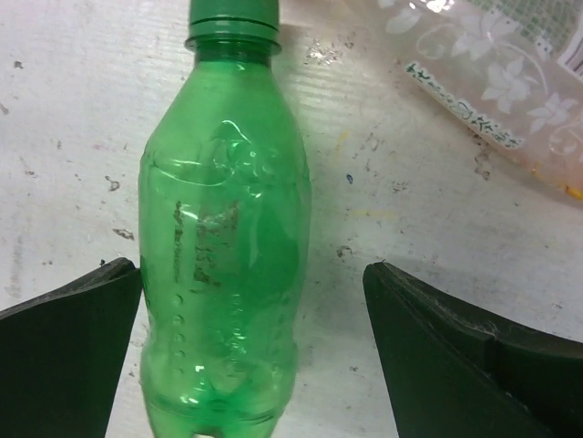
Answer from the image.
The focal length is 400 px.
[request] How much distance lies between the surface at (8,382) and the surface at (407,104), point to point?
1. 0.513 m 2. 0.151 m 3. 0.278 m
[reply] 2. 0.151 m
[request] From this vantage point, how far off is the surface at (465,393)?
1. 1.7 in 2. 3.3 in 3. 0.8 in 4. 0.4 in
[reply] 2. 3.3 in
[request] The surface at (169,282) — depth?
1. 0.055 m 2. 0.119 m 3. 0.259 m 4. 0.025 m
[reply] 2. 0.119 m
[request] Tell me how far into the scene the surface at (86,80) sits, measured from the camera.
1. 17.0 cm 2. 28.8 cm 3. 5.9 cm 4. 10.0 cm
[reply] 1. 17.0 cm
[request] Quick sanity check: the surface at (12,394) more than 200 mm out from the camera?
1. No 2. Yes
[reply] 1. No
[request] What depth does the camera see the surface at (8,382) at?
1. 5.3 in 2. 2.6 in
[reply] 2. 2.6 in
